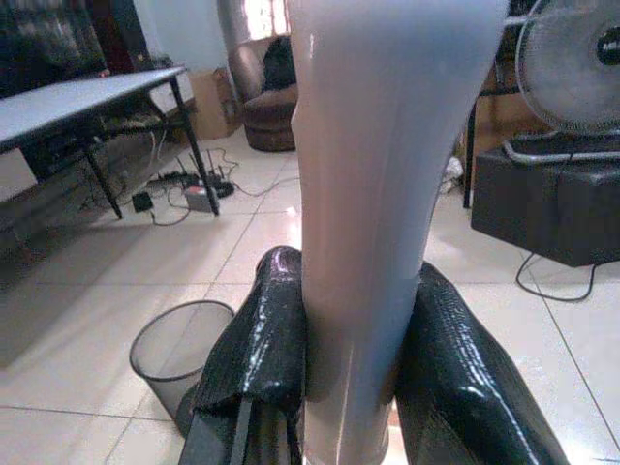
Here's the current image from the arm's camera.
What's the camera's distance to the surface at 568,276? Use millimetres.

Maybe 1116 millimetres.

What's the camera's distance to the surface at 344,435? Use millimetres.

Maybe 84 millimetres.

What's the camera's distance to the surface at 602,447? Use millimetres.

Maybe 746 millimetres.

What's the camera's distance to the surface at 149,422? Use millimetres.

Maybe 904 millimetres.

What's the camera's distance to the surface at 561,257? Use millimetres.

Maybe 1164 millimetres.

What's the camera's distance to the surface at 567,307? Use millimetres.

Maybe 1022 millimetres.

